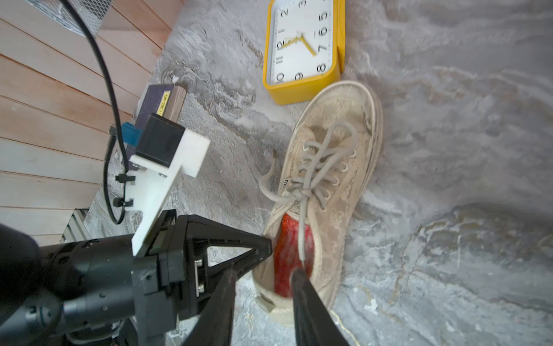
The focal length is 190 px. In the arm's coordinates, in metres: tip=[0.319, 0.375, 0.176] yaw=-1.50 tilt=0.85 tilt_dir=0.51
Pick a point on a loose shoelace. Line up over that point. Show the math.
Loose shoelace: at (302, 228)
Where the gripper would land: (309, 259)
Gap right in the picture ≈ -0.001 m
Gap up in the picture ≈ 0.024 m
Picture right, in the arm's axes = (cos(yaw), sin(yaw)) = (cos(-1.50), sin(-1.50)) = (0.071, -0.997)
Picture up, in the arm's axes = (-sin(yaw), cos(yaw)) = (0.997, 0.071)
Move = gap right · picture right + gap up · picture up = -0.001 · (0.071, -0.997) + 0.024 · (0.997, 0.071) = (0.024, 0.003) m
Target = tip + move = (0.319, 0.375) + (0.024, 0.003) = (0.343, 0.378) m
Length of the move = √(0.024² + 0.003²) = 0.024 m
Already lined up (within 0.02 m)? 0.024 ≥ 0.02, so no
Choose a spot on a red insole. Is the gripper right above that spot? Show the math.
Red insole: at (284, 248)
Where the gripper would land: (309, 259)
Gap right in the picture ≈ -0.024 m
Gap up in the picture ≈ 0.007 m
Picture right, in the arm's axes = (cos(yaw), sin(yaw)) = (cos(-1.50), sin(-1.50)) = (0.071, -0.997)
Picture up, in the arm's axes = (-sin(yaw), cos(yaw)) = (0.997, 0.071)
Move = gap right · picture right + gap up · picture up = -0.024 · (0.071, -0.997) + 0.007 · (0.997, 0.071) = (0.005, 0.024) m
Target = tip + move = (0.319, 0.375) + (0.005, 0.024) = (0.324, 0.399) m
Length of the move = √(0.005² + 0.024²) = 0.025 m
Lined up (within 0.02 m)? 0.025 ≥ 0.02, so no
